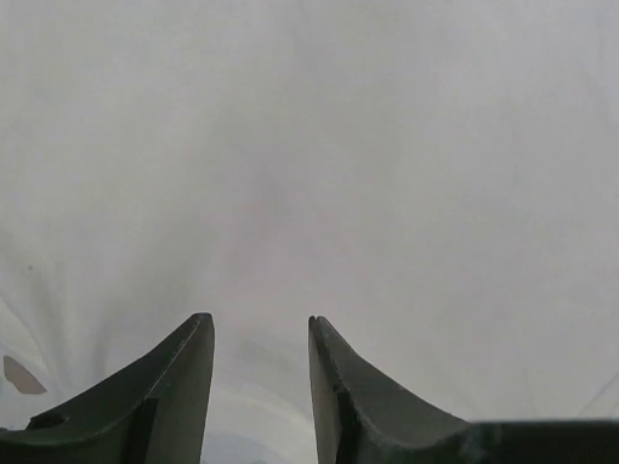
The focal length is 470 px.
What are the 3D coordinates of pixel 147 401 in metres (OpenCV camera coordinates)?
(-0.028, 0.029, 0.079)

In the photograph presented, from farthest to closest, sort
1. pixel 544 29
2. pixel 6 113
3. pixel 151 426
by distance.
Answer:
pixel 544 29
pixel 6 113
pixel 151 426

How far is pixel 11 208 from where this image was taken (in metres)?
0.221

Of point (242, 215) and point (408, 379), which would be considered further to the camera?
point (408, 379)

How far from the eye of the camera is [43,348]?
0.235 m

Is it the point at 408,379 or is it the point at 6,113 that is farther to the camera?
the point at 408,379

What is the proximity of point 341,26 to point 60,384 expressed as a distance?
23.4 centimetres

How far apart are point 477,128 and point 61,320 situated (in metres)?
0.239

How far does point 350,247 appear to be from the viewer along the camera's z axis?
0.837ft

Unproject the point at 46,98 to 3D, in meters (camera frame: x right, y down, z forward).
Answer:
(-0.123, -0.062, 0.216)

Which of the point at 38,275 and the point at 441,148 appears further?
the point at 441,148

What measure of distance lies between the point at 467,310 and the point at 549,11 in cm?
16.3

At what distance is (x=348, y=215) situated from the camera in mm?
252

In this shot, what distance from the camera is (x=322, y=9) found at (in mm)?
230

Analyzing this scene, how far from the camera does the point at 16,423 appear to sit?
0.241 metres

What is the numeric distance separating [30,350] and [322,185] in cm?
17.3

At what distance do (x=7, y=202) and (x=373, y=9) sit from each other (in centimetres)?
20.1

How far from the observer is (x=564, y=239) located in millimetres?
278

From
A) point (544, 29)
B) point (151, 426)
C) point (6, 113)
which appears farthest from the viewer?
point (544, 29)

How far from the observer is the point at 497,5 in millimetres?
245

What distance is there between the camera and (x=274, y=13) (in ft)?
0.742

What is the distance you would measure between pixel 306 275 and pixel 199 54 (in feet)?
0.401

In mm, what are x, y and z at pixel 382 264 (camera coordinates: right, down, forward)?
(40, 18, 260)
